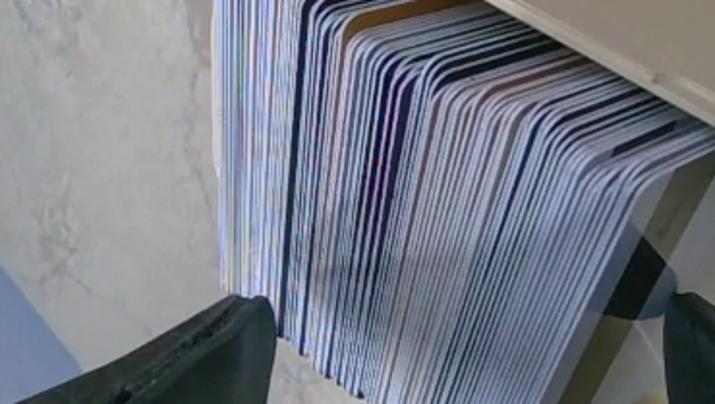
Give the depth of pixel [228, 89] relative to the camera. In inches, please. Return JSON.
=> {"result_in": 5.7}
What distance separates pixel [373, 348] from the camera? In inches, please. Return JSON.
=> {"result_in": 6.2}
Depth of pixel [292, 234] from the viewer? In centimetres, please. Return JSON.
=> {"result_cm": 15.6}
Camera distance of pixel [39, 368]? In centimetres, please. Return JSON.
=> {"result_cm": 49.4}
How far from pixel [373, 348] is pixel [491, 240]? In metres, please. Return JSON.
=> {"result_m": 0.046}
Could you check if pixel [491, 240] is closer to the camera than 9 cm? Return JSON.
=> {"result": false}
